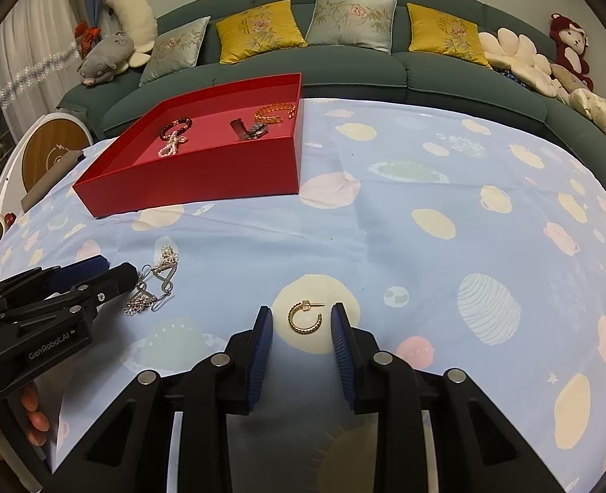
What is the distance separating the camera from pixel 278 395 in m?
0.101

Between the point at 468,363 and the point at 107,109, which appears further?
the point at 107,109

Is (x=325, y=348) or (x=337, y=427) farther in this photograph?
(x=325, y=348)

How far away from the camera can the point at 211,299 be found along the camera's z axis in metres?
0.138

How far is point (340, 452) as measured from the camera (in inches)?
3.17

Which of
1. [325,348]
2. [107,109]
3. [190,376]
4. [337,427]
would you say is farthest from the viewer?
[107,109]

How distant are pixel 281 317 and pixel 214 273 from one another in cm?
5.3

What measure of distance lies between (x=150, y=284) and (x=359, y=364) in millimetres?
144

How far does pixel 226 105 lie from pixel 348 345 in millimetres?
388

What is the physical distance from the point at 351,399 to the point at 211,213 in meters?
0.165

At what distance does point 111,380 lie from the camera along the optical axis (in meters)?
0.103

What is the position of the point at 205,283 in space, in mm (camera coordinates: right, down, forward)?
(-60, 23, 146)

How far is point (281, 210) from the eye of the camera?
18.1cm

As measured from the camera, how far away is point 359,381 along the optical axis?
0.071m

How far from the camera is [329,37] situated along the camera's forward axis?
86.8 cm

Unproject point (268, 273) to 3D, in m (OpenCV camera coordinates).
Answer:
(-0.020, 0.016, 0.147)

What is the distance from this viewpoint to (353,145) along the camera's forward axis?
0.235 metres

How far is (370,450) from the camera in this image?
8.0 centimetres

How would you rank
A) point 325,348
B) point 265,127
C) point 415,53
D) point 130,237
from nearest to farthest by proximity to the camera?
1. point 325,348
2. point 130,237
3. point 265,127
4. point 415,53

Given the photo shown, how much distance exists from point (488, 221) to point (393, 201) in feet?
0.269

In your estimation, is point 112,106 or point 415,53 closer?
point 415,53

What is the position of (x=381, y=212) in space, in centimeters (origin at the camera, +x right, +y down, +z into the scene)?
(5.6, -2.4, 17.0)

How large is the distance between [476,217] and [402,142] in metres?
0.120
